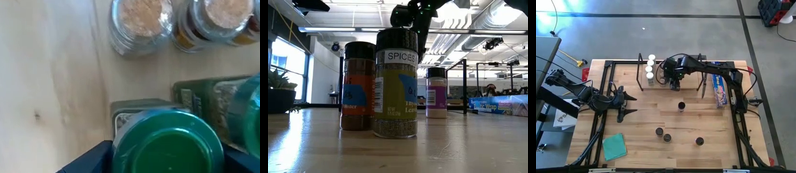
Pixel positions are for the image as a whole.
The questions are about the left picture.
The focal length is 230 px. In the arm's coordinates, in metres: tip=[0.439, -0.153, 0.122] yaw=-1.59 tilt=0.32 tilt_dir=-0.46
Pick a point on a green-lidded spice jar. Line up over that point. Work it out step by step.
Green-lidded spice jar: at (166, 162)
Where the gripper would land: (162, 148)
Offset right in the image: about -0.004 m
Offset up in the image: about 0.001 m
Image right, in the arm's axes = (cos(yaw), sin(yaw)) = (cos(-1.59), sin(-1.59)) = (-0.019, -1.000)
Image up, in the arm's axes = (-sin(yaw), cos(yaw)) = (1.000, -0.019)
Move = offset right * image right + offset up * image up = -0.004 * (-0.019, -1.000) + 0.001 * (1.000, -0.019) = (0.001, 0.004) m
New position = tip + move = (0.439, -0.153) + (0.001, 0.004) = (0.440, -0.149) m
Distance to move = sqrt(0.001^2 + 0.004^2) = 0.004 m
Lined up to begin with (within 0.02 m)? 0.004 < 0.02, so yes
